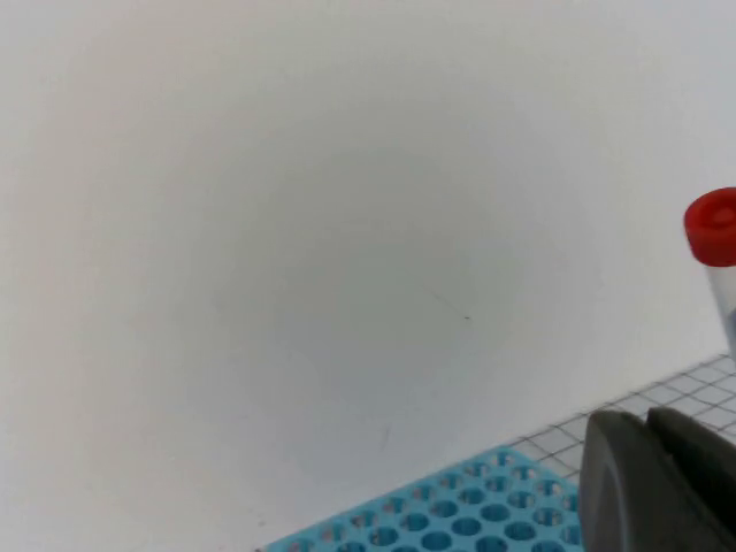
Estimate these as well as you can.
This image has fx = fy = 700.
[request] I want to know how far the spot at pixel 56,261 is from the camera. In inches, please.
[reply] It's roughly 18.8 inches from the lens.
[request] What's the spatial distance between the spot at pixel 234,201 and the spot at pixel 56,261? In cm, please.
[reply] Straight line: 12.9 centimetres.
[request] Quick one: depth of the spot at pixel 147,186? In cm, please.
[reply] Approximately 49.4 centimetres.
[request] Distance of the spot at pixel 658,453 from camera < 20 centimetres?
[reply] Yes.
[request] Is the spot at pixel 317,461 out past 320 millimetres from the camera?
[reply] Yes.
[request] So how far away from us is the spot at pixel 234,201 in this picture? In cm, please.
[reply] The camera is 52.7 centimetres from the spot at pixel 234,201.
